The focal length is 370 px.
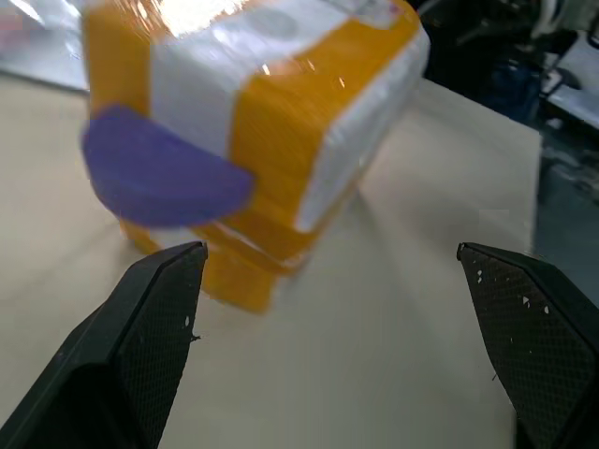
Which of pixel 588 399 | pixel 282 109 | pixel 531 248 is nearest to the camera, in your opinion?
pixel 588 399

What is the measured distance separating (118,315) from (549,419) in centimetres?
7.9

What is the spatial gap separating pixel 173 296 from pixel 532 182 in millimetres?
633

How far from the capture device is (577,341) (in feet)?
0.196

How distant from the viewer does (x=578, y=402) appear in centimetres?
5.9

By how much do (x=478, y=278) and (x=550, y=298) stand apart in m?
0.027

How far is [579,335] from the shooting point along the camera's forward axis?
0.195 feet

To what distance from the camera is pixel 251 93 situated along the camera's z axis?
6.53 inches

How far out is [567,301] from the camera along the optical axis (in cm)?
6.6

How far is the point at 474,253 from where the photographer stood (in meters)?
0.097

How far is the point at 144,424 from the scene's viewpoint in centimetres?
6.4

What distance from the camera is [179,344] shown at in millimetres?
82

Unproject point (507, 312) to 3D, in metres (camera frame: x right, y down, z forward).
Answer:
(0.046, 0.019, 0.080)

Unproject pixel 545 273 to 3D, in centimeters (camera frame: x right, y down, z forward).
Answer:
(5.0, 0.9, 7.3)

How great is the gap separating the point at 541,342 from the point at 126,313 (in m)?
0.076

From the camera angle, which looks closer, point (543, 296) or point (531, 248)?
point (543, 296)

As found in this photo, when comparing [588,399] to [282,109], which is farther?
[282,109]

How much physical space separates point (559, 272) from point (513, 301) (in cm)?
1.1

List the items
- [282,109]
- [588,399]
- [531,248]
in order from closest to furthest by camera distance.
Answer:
[588,399]
[282,109]
[531,248]

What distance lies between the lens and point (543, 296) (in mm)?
68

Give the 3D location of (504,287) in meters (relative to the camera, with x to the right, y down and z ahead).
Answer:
(0.046, 0.014, 0.082)

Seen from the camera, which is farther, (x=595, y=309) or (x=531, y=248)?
(x=531, y=248)

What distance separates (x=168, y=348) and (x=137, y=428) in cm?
1.6
